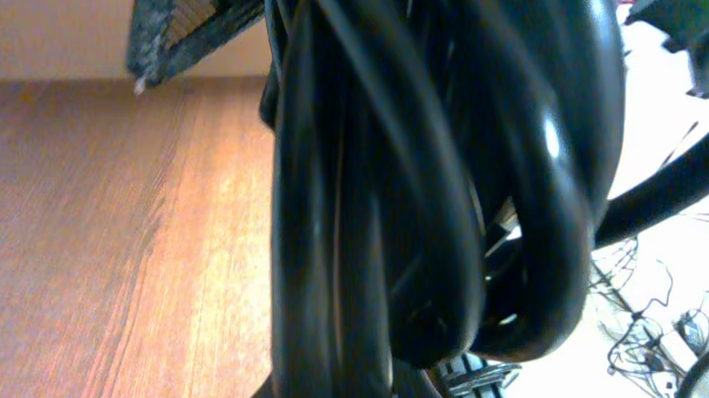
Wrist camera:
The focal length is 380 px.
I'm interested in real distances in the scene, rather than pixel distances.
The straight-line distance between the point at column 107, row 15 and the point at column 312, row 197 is 86.7 centimeters.
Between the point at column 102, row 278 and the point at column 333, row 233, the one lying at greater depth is the point at column 102, row 278.
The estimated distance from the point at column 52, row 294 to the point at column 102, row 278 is 5.3 centimeters.
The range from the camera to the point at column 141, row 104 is 73.0 centimeters.
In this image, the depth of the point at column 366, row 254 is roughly 7.0 centimeters.
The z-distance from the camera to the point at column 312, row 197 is 6.7 centimeters.
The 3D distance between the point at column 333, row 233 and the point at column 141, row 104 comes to 79.8 centimeters.
